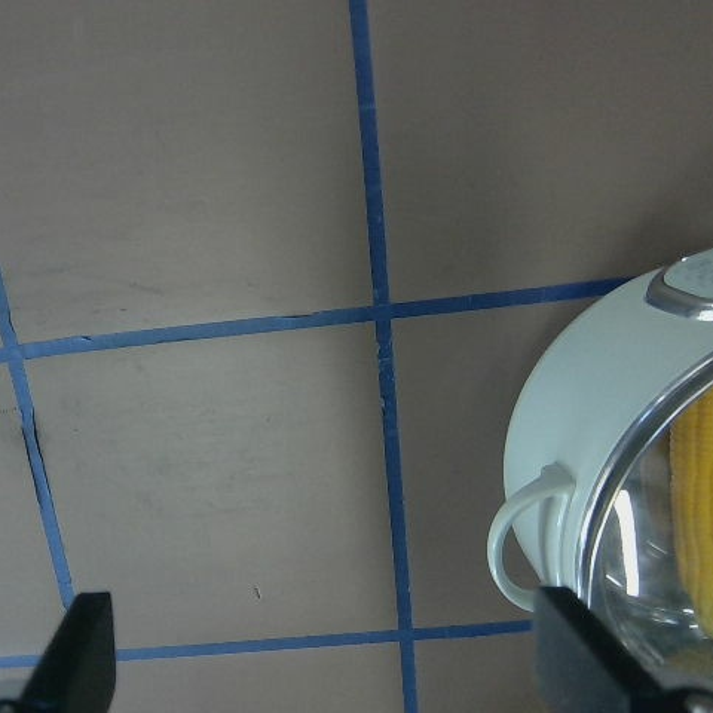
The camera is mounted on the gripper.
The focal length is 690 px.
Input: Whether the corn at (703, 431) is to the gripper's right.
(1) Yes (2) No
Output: (1)
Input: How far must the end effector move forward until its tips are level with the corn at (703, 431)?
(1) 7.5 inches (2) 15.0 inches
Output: (1)
